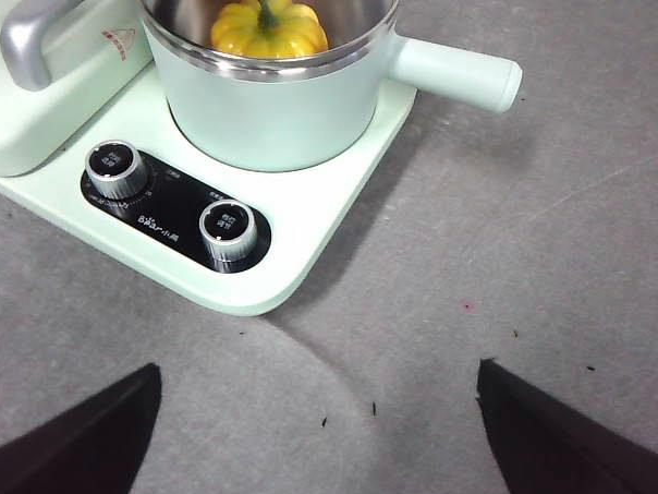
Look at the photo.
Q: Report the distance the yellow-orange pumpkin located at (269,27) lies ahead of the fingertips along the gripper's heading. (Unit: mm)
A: 252 mm
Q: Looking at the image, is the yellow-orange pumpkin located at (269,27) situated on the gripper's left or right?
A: left
